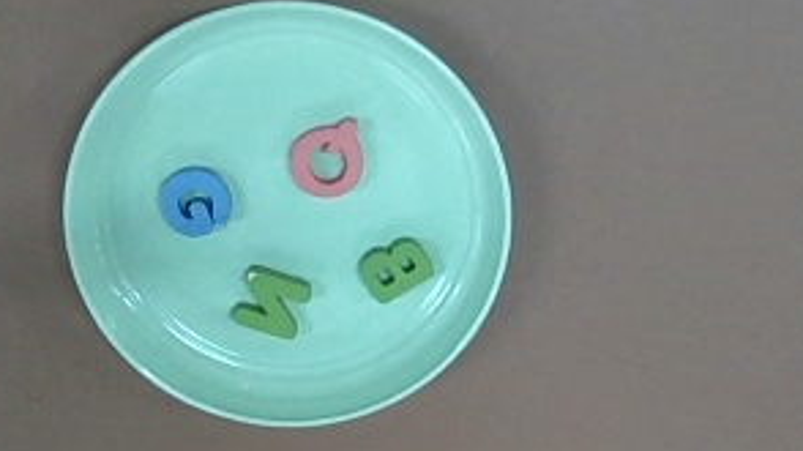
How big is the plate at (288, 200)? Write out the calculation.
Actual size: about 19.7 cm
Edges: (64, 214), (509, 214)
Size in pixels = 509 - 64 = 445 px
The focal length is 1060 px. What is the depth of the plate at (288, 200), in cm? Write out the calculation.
Distance = focal length * actual size / size in pixels = 1060 * 19.7 / 445 = 46.9 cm
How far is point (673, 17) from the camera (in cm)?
46.6
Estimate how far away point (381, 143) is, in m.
0.479
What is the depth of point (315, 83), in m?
0.469
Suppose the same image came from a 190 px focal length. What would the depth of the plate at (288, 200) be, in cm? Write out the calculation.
Distance = focal length * actual size / size in pixels = 190 * 19.7 / 445 = 8.4 cm
